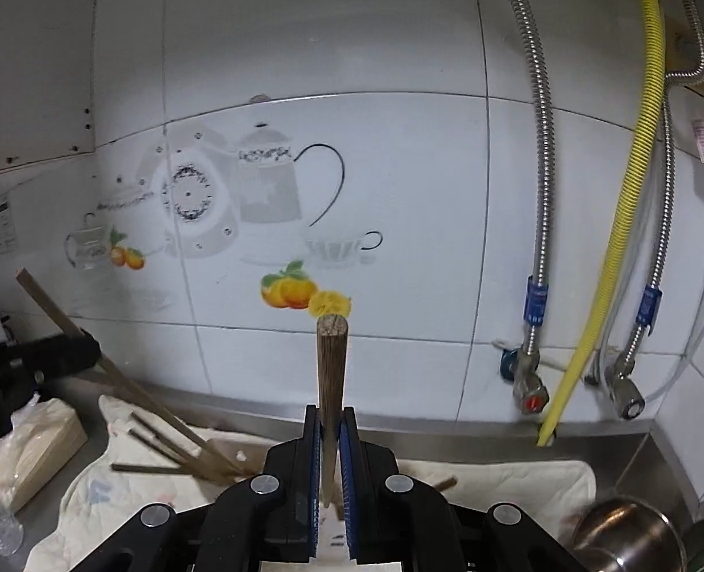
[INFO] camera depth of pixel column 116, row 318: 17.0 inches
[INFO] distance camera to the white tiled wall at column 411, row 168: 12.3 inches
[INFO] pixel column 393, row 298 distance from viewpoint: 14.2 inches
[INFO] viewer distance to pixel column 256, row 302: 15.2 inches
